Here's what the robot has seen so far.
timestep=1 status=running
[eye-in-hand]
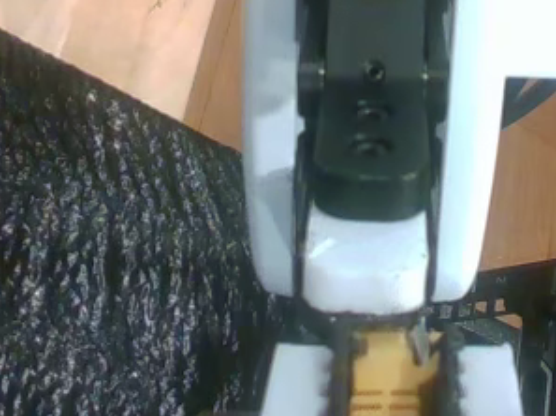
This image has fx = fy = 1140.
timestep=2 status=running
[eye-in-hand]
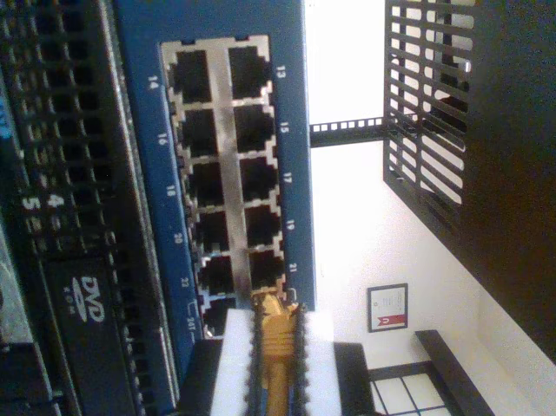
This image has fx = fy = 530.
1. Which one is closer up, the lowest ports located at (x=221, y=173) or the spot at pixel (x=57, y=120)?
The spot at pixel (x=57, y=120).
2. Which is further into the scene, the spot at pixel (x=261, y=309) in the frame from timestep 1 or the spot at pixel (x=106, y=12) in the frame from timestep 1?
The spot at pixel (x=106, y=12) in the frame from timestep 1.
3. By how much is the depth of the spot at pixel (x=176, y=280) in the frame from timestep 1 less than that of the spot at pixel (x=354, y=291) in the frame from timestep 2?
3343mm.
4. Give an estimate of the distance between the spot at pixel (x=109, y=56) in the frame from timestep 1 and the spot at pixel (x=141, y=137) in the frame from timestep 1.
137mm.
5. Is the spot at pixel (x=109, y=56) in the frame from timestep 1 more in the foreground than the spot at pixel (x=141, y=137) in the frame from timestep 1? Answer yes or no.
No.
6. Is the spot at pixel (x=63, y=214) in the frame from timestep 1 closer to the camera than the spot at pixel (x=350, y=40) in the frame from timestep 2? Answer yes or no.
Yes.
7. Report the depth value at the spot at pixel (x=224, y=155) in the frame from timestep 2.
138mm.
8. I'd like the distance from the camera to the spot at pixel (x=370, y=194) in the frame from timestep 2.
3600mm.
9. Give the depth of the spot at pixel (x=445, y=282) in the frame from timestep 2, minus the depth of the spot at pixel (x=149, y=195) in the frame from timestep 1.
3456mm.
